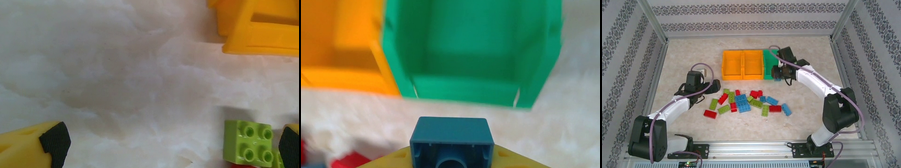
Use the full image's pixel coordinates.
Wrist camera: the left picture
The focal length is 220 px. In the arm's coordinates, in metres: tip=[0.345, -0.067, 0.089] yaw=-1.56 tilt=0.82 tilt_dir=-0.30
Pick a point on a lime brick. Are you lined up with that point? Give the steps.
Lime brick: at (249, 142)
Spot straight below the gripper: (142, 130)
Offset right in the picture ≈ 0.079 m
Offset up in the picture ≈ -0.008 m
Picture right, in the arm's axes = (cos(yaw), sin(yaw)) = (cos(-1.56), sin(-1.56)) = (0.011, -1.000)
Picture up, in the arm's axes = (-sin(yaw), cos(yaw)) = (1.000, 0.011)
Move = offset right × picture right + offset up × picture up = 0.079 × (0.011, -1.000) + (-0.008) × (1.000, 0.011) = (-0.007, -0.079) m
New position = tip + move = (0.345, -0.067) + (-0.007, -0.079) = (0.338, -0.146) m
Length of the move = √((-0.007)² + (-0.079)²) = 0.079 m
Lined up (within 0.02 m)? 0.079 ≥ 0.02, so no
